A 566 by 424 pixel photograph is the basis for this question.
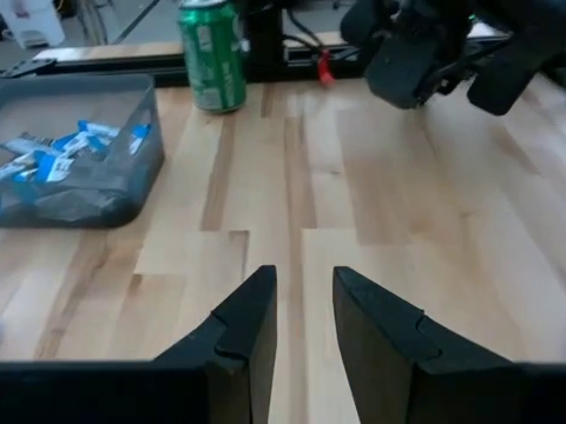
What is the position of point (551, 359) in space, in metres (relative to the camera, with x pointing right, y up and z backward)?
(0.159, -0.088, -0.229)

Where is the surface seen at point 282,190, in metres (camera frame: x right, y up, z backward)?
(-0.001, 0.020, -0.354)

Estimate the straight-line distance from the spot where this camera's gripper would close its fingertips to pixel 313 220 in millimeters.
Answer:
216

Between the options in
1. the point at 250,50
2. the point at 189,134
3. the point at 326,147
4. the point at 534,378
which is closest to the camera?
the point at 534,378

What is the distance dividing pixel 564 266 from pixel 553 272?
1.2 centimetres

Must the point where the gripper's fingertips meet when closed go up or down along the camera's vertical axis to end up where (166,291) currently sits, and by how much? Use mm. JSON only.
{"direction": "down", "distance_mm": 38}

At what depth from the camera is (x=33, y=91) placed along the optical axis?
1.375 feet

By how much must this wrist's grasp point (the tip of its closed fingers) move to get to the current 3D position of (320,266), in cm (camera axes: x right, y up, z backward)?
(2.1, -2.1, -17.8)

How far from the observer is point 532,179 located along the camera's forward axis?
0.349m

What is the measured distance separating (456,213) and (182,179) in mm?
252

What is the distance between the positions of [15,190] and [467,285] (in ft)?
1.185

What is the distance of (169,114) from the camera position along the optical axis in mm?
466

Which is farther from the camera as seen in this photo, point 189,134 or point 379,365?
point 189,134

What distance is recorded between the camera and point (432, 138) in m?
0.404

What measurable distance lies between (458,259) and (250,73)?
35.9 centimetres

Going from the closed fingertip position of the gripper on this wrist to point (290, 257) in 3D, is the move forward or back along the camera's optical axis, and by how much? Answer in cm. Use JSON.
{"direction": "forward", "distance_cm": 18.6}

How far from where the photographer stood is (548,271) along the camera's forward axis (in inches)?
10.85

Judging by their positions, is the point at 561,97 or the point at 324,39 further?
the point at 324,39

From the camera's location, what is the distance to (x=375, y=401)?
0.248 feet

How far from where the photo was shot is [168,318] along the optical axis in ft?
0.854

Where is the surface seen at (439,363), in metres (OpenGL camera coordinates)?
(0.023, -0.023, -0.058)

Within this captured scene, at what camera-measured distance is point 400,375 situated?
0.065 m

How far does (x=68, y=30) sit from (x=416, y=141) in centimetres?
373.0

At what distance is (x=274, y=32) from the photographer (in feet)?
1.596

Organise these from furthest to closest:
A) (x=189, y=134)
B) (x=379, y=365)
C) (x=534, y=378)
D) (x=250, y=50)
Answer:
(x=250, y=50) > (x=189, y=134) > (x=379, y=365) > (x=534, y=378)

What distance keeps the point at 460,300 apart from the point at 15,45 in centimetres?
406.9

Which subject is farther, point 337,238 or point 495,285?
point 337,238
